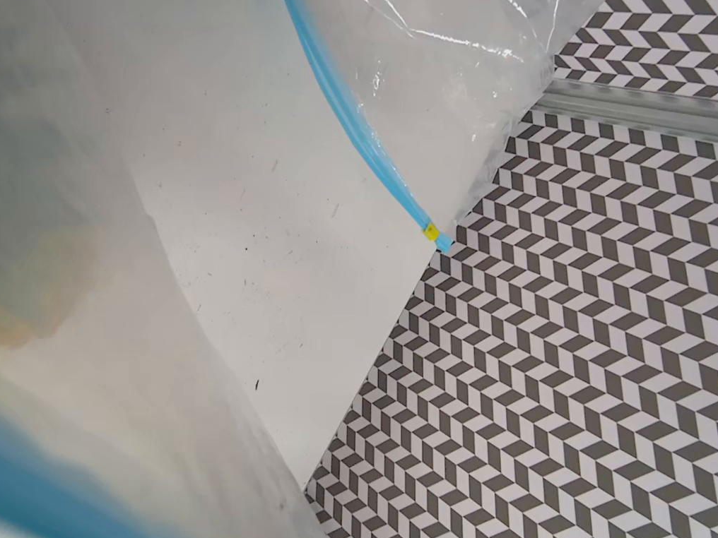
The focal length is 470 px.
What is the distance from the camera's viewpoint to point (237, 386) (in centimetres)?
48.3

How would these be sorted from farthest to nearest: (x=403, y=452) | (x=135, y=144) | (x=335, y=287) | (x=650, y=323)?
(x=403, y=452) > (x=650, y=323) > (x=335, y=287) > (x=135, y=144)

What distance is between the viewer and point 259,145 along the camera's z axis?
1.341ft

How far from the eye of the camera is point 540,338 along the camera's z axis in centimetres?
67.8

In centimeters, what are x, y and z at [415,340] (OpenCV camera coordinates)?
(8.5, 10.9, 76.1)

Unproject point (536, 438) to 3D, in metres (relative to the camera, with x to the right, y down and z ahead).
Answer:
(0.224, 0.209, 0.638)

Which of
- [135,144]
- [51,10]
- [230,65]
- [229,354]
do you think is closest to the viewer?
[51,10]

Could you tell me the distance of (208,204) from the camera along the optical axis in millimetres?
390

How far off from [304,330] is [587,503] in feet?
1.27

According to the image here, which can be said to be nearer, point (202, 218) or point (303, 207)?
point (202, 218)

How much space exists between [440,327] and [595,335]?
201 millimetres

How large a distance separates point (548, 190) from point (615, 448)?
33.8 centimetres

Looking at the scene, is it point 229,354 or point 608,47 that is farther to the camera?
point 608,47

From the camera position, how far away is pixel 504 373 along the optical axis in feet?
2.25

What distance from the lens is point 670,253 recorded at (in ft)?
2.11

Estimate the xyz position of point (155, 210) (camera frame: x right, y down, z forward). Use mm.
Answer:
(-159, -42, 355)

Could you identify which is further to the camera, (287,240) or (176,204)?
(287,240)

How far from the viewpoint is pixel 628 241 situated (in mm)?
670

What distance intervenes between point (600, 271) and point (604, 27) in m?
0.28

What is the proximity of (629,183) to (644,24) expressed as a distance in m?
0.18

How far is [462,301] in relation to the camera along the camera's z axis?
74.6 centimetres

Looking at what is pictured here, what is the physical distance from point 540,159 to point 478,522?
494 millimetres

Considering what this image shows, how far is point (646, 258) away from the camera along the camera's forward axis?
2.144ft
